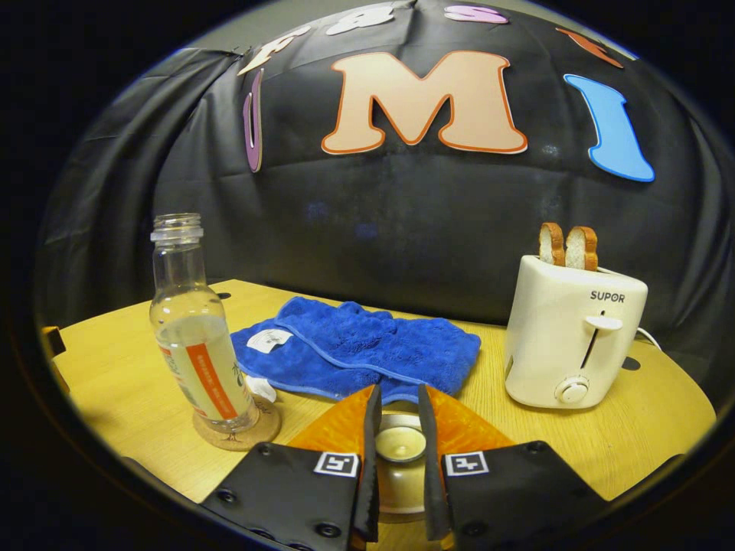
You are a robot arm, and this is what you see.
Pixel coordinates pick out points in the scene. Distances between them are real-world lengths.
distance from pixel column 494, row 216 to pixel column 436, row 308 is roughly 23 cm
distance from pixel column 419, row 311 to pixel column 405, row 174 is roughly 30 cm
distance from pixel column 331, row 389 to pixel column 507, row 413 is roughly 19 cm
Of pixel column 419, row 311 and pixel column 494, row 216, the camera is farther from pixel column 419, row 311.
